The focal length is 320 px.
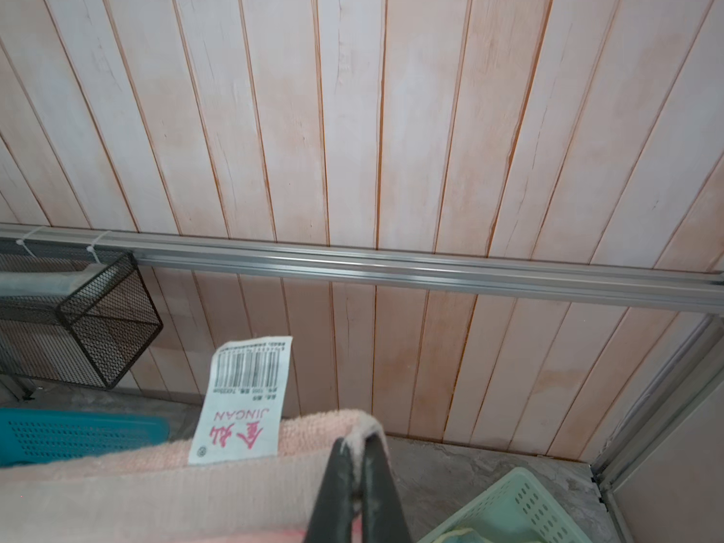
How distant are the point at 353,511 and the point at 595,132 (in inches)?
15.25

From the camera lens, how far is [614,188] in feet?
1.144

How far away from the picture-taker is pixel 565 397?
1.736 feet

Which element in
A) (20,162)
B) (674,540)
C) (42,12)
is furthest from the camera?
(674,540)

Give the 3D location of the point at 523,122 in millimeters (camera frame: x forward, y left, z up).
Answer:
(329, -162, 140)

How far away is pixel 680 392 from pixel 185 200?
708 mm

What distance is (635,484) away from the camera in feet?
1.745

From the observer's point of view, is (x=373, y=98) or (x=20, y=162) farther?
(x=20, y=162)

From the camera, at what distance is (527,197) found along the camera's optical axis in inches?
14.52

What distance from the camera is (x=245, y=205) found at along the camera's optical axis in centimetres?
42.1

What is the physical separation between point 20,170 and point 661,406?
3.099ft

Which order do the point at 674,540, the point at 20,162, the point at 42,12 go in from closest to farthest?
the point at 42,12
the point at 20,162
the point at 674,540

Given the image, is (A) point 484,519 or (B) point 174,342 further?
(B) point 174,342

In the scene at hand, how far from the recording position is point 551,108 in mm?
319

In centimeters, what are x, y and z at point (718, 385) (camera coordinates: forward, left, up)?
(41.9, -44.8, -13.4)

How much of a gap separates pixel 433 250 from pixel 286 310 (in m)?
0.244

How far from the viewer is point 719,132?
1.011 ft

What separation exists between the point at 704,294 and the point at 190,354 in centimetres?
73.8

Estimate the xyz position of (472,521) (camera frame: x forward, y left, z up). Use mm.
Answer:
(484, -163, -346)

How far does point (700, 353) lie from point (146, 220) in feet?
2.469

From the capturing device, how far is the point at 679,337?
17.27 inches

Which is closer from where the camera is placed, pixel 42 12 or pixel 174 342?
pixel 42 12

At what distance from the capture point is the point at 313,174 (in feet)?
1.273
